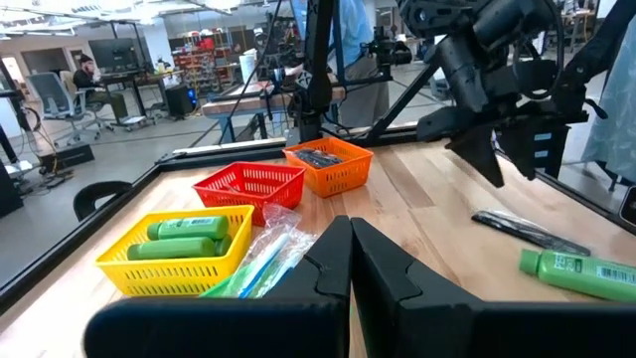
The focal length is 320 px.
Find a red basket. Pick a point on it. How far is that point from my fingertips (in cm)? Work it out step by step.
Where the fingertips would meet: pixel (350, 238), depth ~ 11.0 cm
Red basket: pixel (265, 183), depth ~ 56.0 cm
Forward = object depth - fingertip depth = 56.0 - 11.0 = 45.0 cm
Right of the fingertips ~ -10.4 cm
Down from the fingertips ~ -1.6 cm
Distance = sqrt(forward**2 + right**2 + down**2) = sqrt(45.0**2 + (-10.4)**2 + (-1.6)**2) = 46.2 cm
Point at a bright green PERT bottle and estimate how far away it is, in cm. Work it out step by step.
Pixel: (597, 277)
Edge pixels: (575, 290), (583, 257)
Apparent size = sqrt((583 - 575)**2 + (290 - 257)**2) = 34 px
True size ~ 3.2 cm
Distance = focal length * true size / apparent size = 320 * 3.2 / 34 = 30.1 cm
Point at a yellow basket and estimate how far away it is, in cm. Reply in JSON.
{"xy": [177, 276], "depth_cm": 33.9}
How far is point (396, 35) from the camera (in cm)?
167.3
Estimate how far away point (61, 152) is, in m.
3.36
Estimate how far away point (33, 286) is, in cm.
40.1
